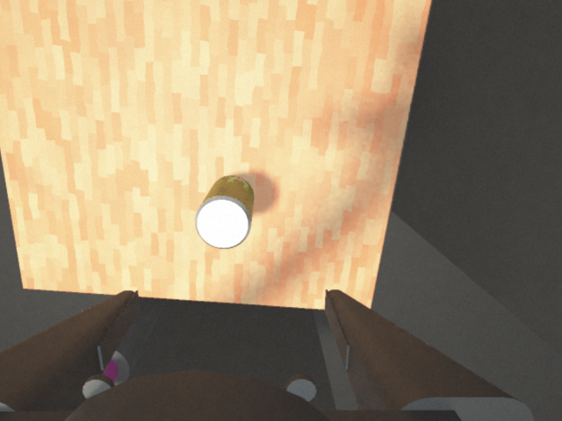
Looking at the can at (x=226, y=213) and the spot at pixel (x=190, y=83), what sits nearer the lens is the can at (x=226, y=213).
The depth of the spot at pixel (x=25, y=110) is 44.7 centimetres.
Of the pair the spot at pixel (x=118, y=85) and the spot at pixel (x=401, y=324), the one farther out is the spot at pixel (x=401, y=324).
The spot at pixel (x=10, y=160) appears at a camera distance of 46.6 centimetres.
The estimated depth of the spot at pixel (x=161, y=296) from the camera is 54.6 centimetres.
